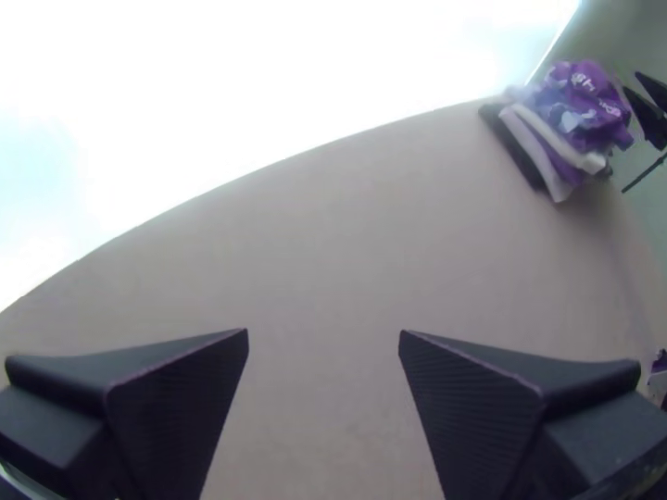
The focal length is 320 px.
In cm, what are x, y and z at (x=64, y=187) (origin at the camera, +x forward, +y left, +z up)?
(32.2, 37.3, 9.0)

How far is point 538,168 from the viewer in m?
0.438

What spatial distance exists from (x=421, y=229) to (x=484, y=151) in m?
0.213

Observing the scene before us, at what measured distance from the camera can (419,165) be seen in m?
0.423

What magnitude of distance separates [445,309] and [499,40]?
67.7cm

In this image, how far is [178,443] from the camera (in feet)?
0.195

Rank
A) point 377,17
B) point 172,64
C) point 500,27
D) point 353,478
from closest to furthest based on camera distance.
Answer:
1. point 353,478
2. point 172,64
3. point 377,17
4. point 500,27

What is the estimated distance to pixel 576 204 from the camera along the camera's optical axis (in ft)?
1.513

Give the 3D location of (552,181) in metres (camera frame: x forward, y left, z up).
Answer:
(0.426, -0.359, 0.113)

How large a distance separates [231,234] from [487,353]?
31.6 centimetres

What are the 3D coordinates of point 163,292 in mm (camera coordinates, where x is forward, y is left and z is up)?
(302, 179, -44)

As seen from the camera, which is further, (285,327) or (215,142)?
(215,142)

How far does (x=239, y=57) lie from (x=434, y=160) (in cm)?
30.2

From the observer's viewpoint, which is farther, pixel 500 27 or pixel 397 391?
pixel 500 27

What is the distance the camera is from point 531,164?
0.445 m

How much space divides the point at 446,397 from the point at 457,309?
29.4 centimetres

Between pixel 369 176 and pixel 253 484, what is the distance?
37.8 centimetres

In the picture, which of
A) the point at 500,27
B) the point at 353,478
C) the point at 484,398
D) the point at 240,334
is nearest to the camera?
the point at 484,398

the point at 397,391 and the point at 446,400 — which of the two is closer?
the point at 446,400

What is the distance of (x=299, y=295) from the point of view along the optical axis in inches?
12.74

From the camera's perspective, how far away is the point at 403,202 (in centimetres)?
39.2

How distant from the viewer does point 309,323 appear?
1.027 feet

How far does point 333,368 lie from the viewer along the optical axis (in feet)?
0.977
